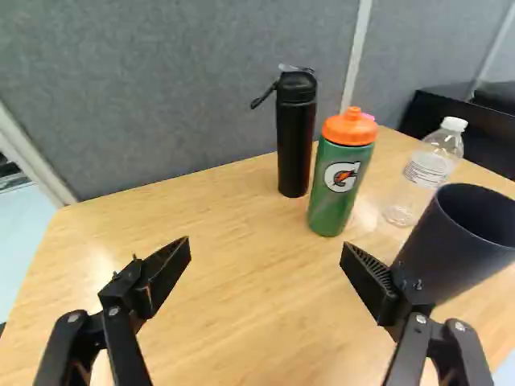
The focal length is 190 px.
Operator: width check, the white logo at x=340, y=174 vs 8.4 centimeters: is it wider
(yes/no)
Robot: No.
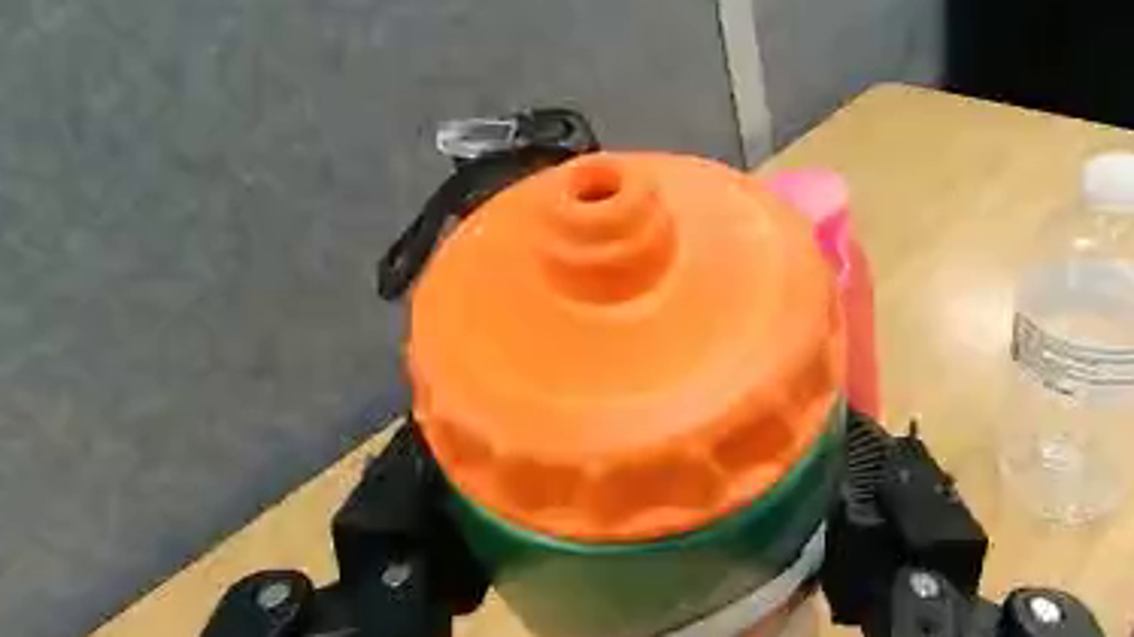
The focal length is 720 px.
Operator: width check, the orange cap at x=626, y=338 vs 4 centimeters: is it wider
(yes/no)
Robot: Yes.
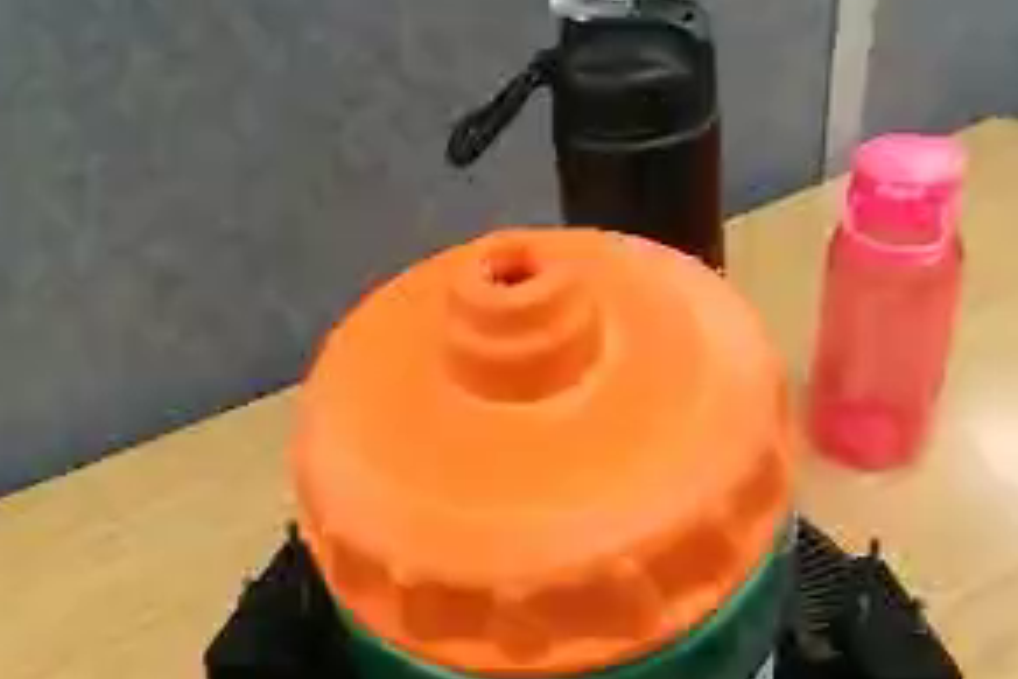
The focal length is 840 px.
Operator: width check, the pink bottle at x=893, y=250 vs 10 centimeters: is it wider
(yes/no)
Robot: No.
